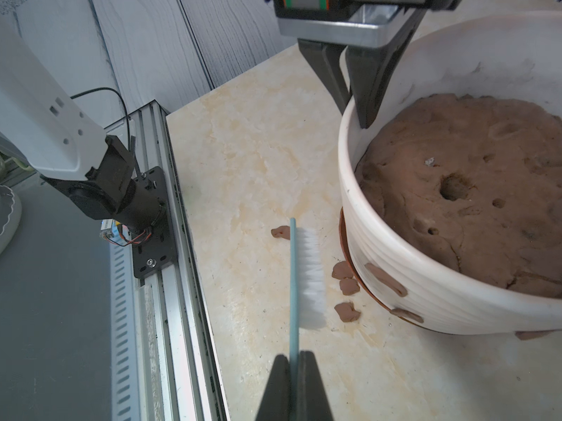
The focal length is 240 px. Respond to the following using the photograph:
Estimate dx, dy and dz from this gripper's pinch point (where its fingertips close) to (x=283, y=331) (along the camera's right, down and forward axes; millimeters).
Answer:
(-1, 81, 183)

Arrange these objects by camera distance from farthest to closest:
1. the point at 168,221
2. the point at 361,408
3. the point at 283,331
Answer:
the point at 168,221 → the point at 283,331 → the point at 361,408

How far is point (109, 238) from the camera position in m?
0.41

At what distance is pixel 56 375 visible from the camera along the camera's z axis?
33.5 cm

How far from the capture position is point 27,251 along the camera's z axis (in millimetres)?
468

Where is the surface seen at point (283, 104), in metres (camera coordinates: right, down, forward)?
(0.006, -0.185, 0.452)

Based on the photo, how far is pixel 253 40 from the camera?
1.986 ft

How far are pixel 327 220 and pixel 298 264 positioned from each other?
0.688 feet

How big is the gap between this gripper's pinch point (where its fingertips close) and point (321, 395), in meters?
0.03

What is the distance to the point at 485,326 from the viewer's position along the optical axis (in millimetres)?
121

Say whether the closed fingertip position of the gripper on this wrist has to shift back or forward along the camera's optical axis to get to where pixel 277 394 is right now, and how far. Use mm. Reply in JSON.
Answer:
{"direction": "back", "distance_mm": 24}

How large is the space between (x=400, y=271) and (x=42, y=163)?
14.29 inches

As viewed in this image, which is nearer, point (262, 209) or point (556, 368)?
point (556, 368)

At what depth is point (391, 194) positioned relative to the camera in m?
0.19

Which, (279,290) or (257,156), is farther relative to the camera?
(257,156)

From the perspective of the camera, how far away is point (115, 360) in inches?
12.59

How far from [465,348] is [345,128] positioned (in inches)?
9.11

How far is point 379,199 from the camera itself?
0.19 metres

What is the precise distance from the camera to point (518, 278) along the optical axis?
0.14 meters

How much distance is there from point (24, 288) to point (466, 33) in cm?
70.2

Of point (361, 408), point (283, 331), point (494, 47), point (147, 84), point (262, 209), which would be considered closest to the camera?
point (494, 47)

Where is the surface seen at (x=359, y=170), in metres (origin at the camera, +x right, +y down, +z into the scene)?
(0.070, -0.032, 0.207)

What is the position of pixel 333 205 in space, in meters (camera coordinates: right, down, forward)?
(0.074, -0.005, 0.328)

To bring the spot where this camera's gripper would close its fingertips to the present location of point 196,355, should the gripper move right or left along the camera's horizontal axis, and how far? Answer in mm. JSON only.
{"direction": "left", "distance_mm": 109}

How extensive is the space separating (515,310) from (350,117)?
0.440 feet

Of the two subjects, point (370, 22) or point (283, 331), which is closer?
point (370, 22)

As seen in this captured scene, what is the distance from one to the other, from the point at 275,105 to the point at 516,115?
35.5 centimetres
